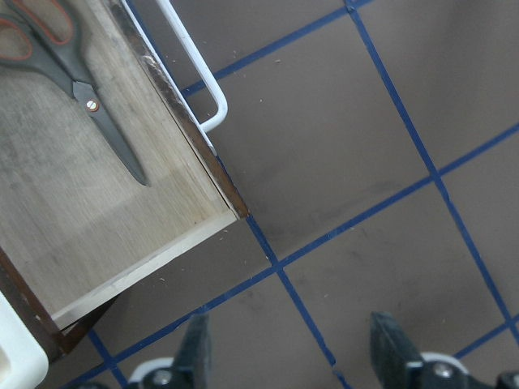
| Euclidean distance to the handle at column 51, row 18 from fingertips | 32.3 centimetres |
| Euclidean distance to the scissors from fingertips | 29.9 centimetres |
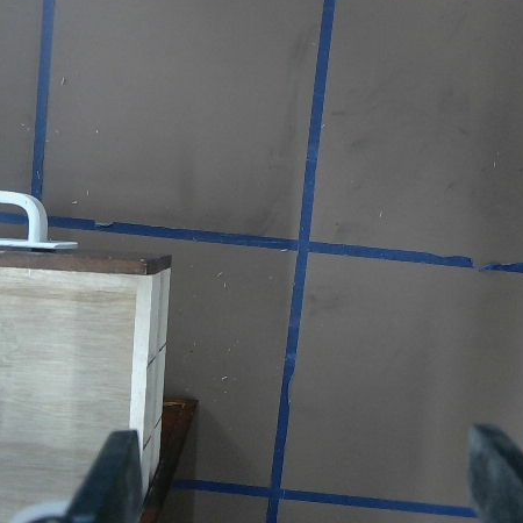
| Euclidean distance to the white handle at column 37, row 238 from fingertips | 23.8 centimetres |
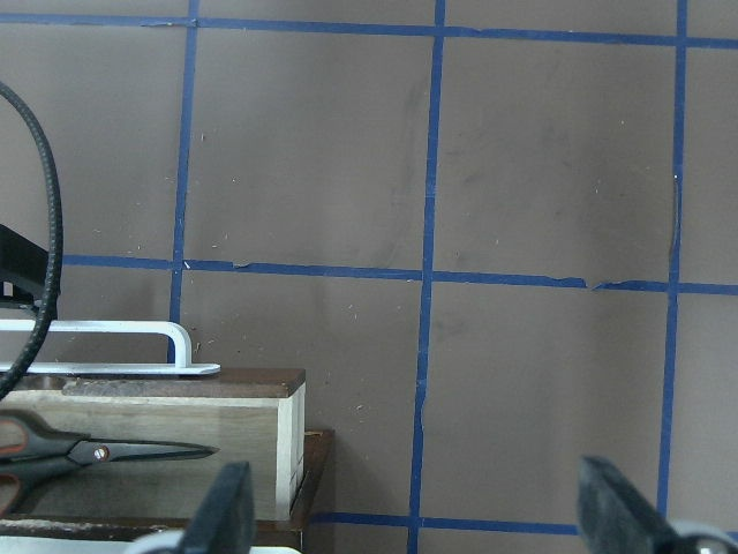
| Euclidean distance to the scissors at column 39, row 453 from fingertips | 32.5 centimetres |
